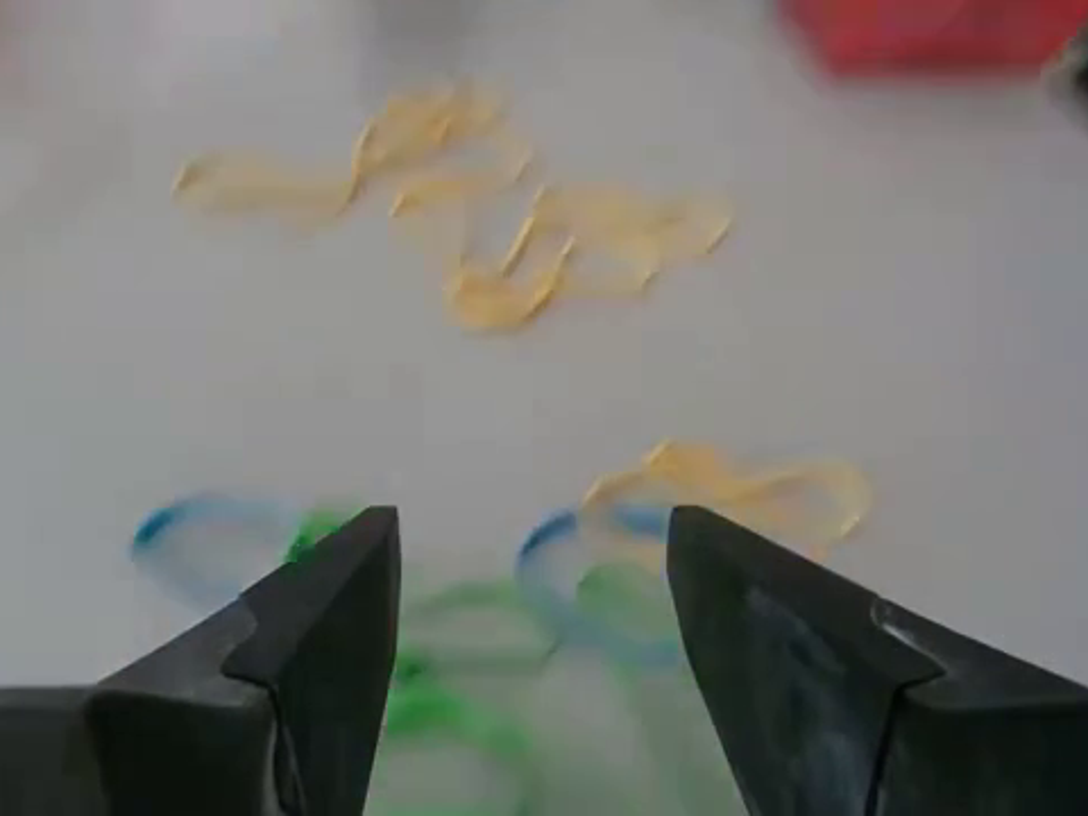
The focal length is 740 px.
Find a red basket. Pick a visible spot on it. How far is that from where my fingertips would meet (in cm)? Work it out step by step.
Where the fingertips would meet: pixel (535, 543), depth ≈ 11.0 cm
Red basket: pixel (871, 35), depth ≈ 37.3 cm
Ahead = object depth - fingertip depth = 37.3 - 11.0 = 26.3 cm
Right of the fingertips ≈ 19.7 cm
Down from the fingertips ≈ -21.4 cm
Straight-line distance = √(ahead² + right² + down²) = √(26.3² + 19.7² + (-21.4)²) = 39.2 cm
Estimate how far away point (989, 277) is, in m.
0.309
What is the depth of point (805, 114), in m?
0.373
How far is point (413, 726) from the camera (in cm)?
19.4
